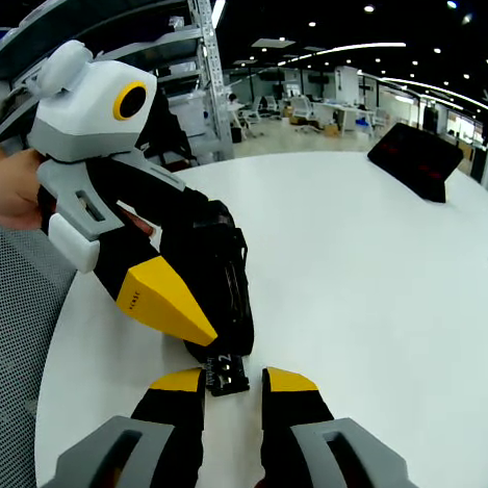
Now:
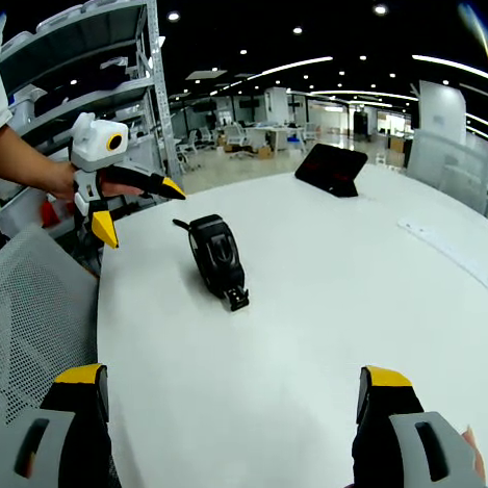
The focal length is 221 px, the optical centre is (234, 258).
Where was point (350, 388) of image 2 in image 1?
out of view
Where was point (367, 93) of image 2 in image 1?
[440, 89]
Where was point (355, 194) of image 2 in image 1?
[442, 199]
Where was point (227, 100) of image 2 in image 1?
[295, 72]
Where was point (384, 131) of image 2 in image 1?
[453, 133]
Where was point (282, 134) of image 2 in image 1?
[351, 115]
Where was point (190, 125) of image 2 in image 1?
[256, 92]
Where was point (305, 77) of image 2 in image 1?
[377, 60]
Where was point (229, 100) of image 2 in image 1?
[297, 73]
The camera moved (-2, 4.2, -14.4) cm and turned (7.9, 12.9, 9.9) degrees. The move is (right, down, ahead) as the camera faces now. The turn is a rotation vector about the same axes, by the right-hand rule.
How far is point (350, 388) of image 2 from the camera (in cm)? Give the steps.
Match in image 1: out of view, so can't triangulate
Depth by eye ≈ 15.2 cm
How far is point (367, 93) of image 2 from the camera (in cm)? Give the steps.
Match in image 1: (440, 89)
Lens distortion: too large to triangulate
Depth by eye ≈ 384.8 cm
